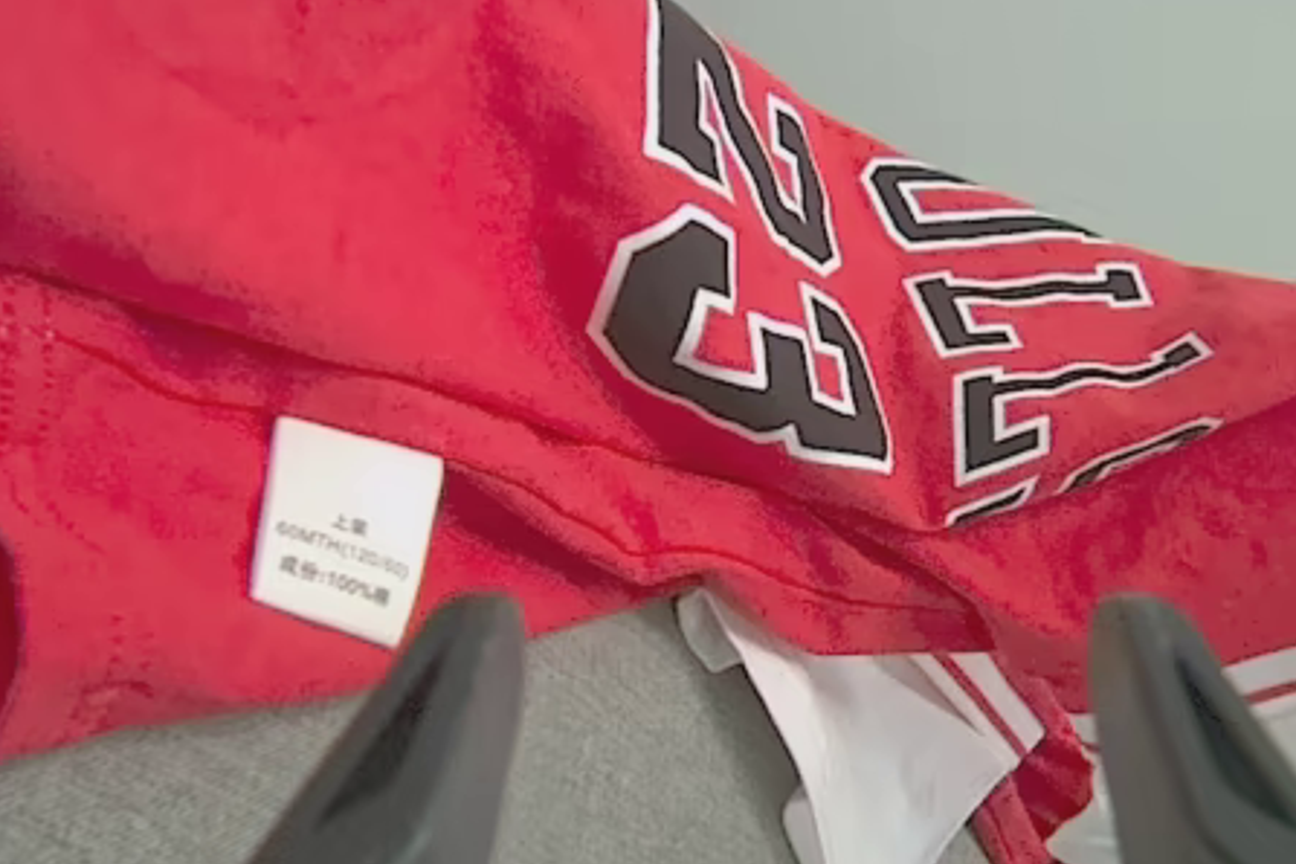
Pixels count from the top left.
1. To head to the red cloth at (273, 149), should the white label move down or up in the image?
up
2. Would the white label be narrow enough for fingers opened to 0.5 in?
no
3. Keeping the camera still, which direction would the white label have to move to be centred left-to-right in the image? Answer left or right.
right
4. To place the red cloth at (273, 149) at the horizontal centre of the image, should we move it left or right?
right
